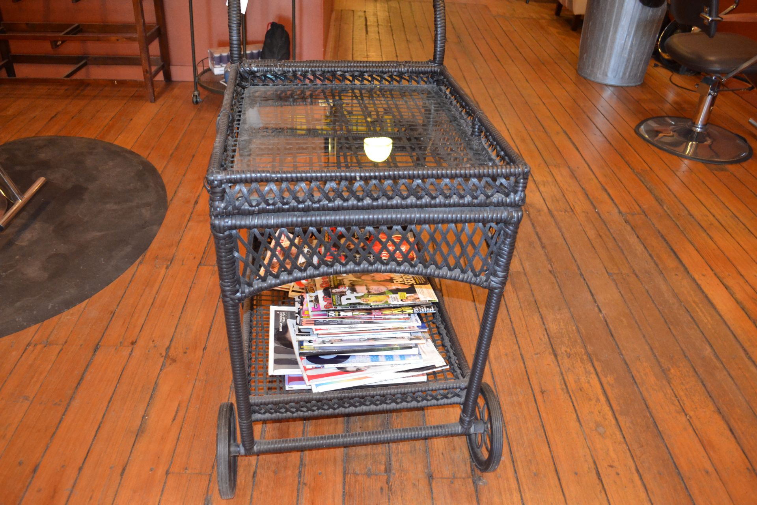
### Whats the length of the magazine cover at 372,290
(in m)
0.24 meters

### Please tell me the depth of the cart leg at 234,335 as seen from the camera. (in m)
1.42 meters

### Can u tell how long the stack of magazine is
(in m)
0.33 meters

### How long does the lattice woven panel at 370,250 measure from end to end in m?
0.46 meters

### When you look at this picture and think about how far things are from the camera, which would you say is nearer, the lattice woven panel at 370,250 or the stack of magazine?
the lattice woven panel

